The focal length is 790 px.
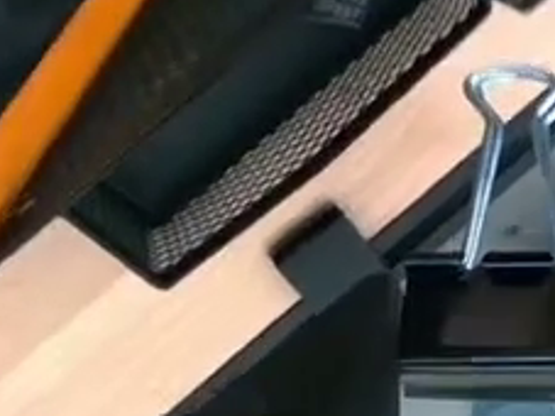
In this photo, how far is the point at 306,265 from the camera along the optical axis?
23.2 cm

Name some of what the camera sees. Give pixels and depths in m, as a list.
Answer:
- organizer (299, 99): 0.213 m
- black binder clip (521, 312): 0.097 m

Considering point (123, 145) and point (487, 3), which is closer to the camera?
point (123, 145)

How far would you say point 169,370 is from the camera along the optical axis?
24.2 centimetres

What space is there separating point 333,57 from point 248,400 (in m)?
0.150

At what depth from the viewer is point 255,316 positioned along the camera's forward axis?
0.793ft

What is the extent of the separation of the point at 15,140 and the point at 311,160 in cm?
8.2

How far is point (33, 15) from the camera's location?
0.192 m

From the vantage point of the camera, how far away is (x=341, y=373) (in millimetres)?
77

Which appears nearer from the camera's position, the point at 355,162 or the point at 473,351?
the point at 473,351

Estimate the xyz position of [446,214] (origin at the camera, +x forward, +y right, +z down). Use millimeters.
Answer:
(247, 54, 2)

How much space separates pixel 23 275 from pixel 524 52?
5.96 inches

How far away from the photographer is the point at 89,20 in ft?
0.425

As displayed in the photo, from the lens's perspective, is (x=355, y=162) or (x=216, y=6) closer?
(x=216, y=6)

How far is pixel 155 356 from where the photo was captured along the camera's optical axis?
0.239 meters

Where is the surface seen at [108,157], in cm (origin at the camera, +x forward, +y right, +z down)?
(11.3, -2.2, -0.7)

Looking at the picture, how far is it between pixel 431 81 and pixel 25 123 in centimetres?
13.6

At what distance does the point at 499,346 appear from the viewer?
0.096 meters
